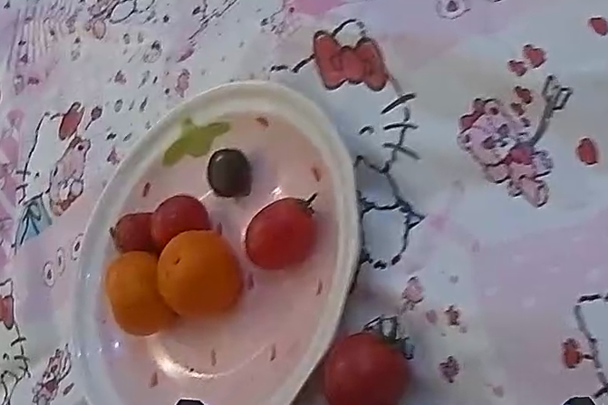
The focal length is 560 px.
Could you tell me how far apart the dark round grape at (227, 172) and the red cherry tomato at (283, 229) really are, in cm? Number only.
6.0
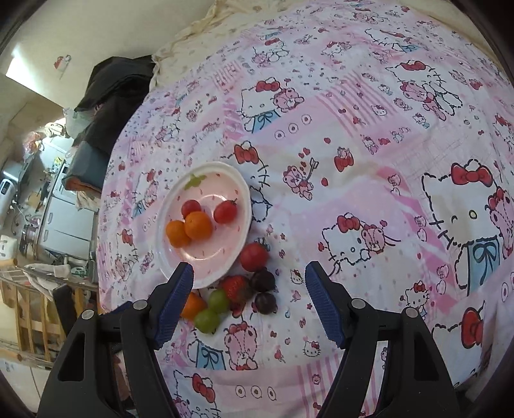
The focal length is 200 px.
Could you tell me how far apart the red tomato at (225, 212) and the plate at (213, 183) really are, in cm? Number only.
7.3
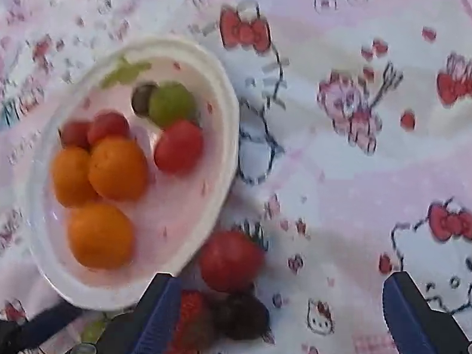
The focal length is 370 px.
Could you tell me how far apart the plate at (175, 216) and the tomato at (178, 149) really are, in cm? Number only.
4.3
